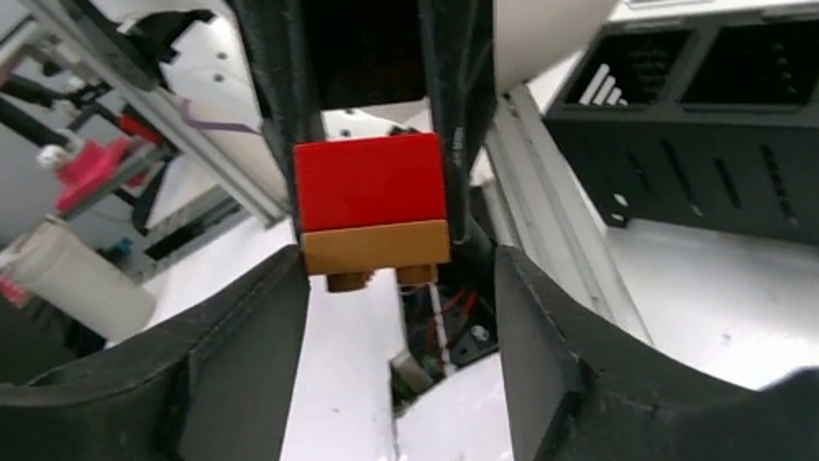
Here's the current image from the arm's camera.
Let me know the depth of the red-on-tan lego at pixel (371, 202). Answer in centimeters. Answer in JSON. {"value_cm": 14.3}
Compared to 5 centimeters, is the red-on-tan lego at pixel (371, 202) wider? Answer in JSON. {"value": false}
